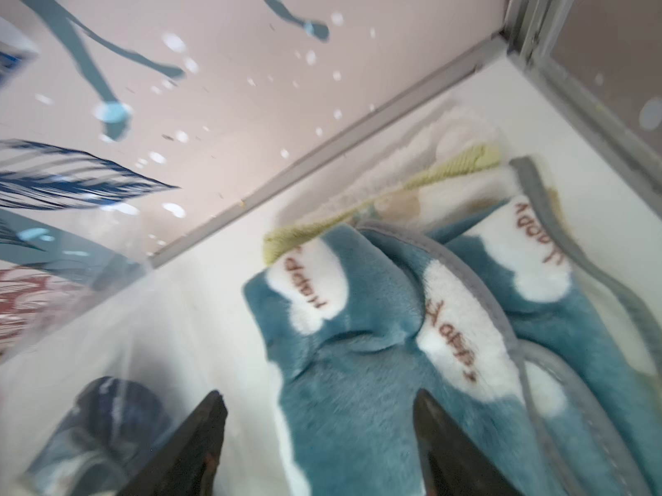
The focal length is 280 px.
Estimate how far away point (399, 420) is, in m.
0.146
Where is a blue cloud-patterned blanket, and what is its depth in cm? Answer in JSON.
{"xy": [389, 311], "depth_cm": 16.9}
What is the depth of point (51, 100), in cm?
23.4
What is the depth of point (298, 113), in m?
0.325
